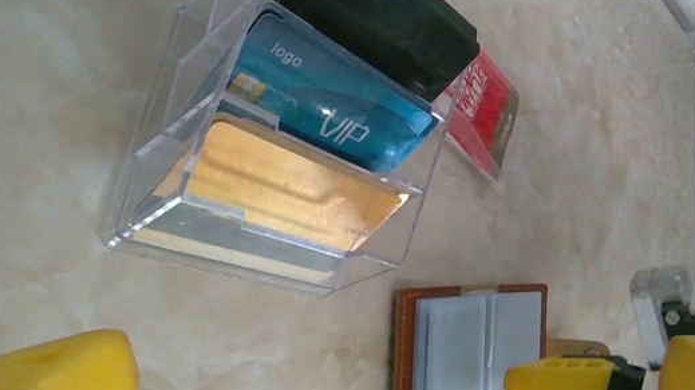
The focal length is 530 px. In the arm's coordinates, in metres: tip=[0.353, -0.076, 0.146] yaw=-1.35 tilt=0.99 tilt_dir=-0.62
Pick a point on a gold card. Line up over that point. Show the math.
Gold card: pixel (295, 192)
Where the gripper would land: (111, 300)
Offset right in the image: about 0.046 m
Offset up in the image: about 0.038 m
Image right, in the arm's axes = (cos(yaw), sin(yaw)) = (cos(-1.35), sin(-1.35)) = (0.219, -0.976)
Image up, in the arm's axes = (-sin(yaw), cos(yaw)) = (0.976, 0.219)
Move = offset right * image right + offset up * image up = 0.046 * (0.219, -0.976) + 0.038 * (0.976, 0.219) = (0.047, -0.037) m
Target = tip + move = (0.353, -0.076) + (0.047, -0.037) = (0.400, -0.113) m
Length of the move = sqrt(0.047^2 + (-0.037)^2) = 0.060 m
Lined up to begin with (within 0.02 m)? 0.060 >= 0.02, so no
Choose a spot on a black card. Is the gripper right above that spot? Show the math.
Black card: pixel (375, 10)
Where the gripper would land: (111, 300)
Offset right in the image: about 0.059 m
Offset up in the image: about 0.105 m
Image right, in the arm's axes = (cos(yaw), sin(yaw)) = (cos(-1.35), sin(-1.35)) = (0.219, -0.976)
Image up, in the arm's axes = (-sin(yaw), cos(yaw)) = (0.976, 0.219)
Move = offset right * image right + offset up * image up = 0.059 * (0.219, -0.976) + 0.105 * (0.976, 0.219) = (0.115, -0.035) m
Target = tip + move = (0.353, -0.076) + (0.115, -0.035) = (0.468, -0.111) m
Length of the move = sqrt(0.115^2 + (-0.035)^2) = 0.120 m
Lined up (within 0.02 m)? 0.120 >= 0.02, so no
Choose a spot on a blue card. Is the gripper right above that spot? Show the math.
Blue card: pixel (328, 102)
Where the gripper would land: (111, 300)
Offset right in the image: about 0.052 m
Offset up in the image: about 0.070 m
Image right, in the arm's axes = (cos(yaw), sin(yaw)) = (cos(-1.35), sin(-1.35)) = (0.219, -0.976)
Image up, in the arm's axes = (-sin(yaw), cos(yaw)) = (0.976, 0.219)
Move = offset right * image right + offset up * image up = 0.052 * (0.219, -0.976) + 0.070 * (0.976, 0.219) = (0.080, -0.035) m
Target = tip + move = (0.353, -0.076) + (0.080, -0.035) = (0.433, -0.111) m
Length of the move = sqrt(0.080^2 + (-0.035)^2) = 0.087 m
Lined up (within 0.02 m)? 0.087 >= 0.02, so no
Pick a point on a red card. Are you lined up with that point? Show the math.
Red card: pixel (477, 102)
Where the gripper would land: (111, 300)
Offset right in the image: about 0.206 m
Offset up in the image: about 0.108 m
Image right, in the arm's axes = (cos(yaw), sin(yaw)) = (cos(-1.35), sin(-1.35)) = (0.219, -0.976)
Image up, in the arm's axes = (-sin(yaw), cos(yaw)) = (0.976, 0.219)
Move = offset right * image right + offset up * image up = 0.206 * (0.219, -0.976) + 0.108 * (0.976, 0.219) = (0.151, -0.177) m
Target = tip + move = (0.353, -0.076) + (0.151, -0.177) = (0.504, -0.253) m
Length of the move = sqrt(0.151^2 + (-0.177)^2) = 0.233 m
Lined up (within 0.02 m)? 0.233 >= 0.02, so no
